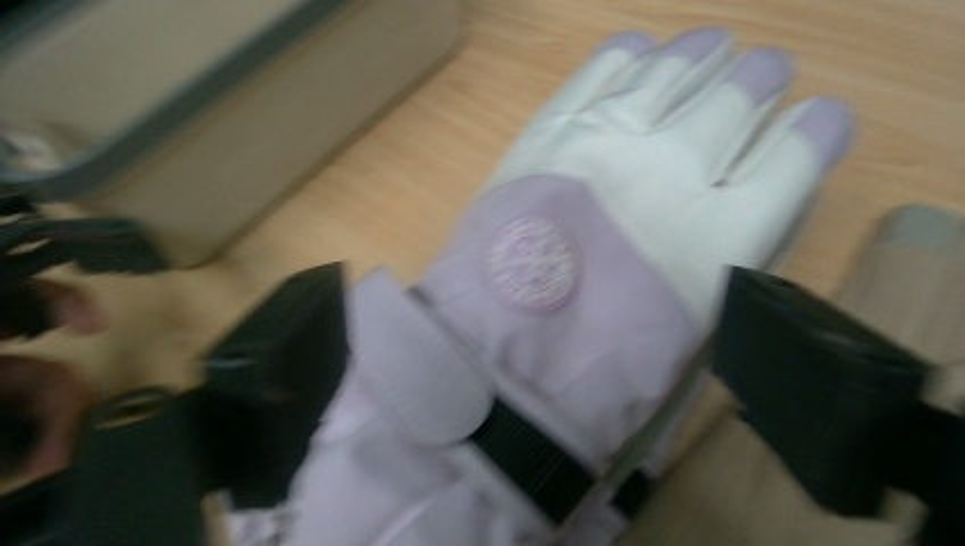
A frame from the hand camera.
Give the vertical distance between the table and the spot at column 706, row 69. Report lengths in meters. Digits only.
0.066
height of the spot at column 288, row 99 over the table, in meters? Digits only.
0.051
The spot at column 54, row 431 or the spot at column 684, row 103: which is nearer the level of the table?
spot at column 54, row 431
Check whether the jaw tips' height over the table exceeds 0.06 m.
Yes.
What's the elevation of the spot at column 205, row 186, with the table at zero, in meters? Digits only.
0.042
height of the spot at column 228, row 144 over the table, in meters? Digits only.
0.052
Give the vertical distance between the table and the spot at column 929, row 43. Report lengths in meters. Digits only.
0.000
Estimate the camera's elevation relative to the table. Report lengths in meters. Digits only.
0.197
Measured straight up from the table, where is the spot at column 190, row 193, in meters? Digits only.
0.044
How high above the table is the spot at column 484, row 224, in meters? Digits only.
0.069
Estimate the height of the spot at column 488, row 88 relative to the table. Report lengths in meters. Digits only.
0.000
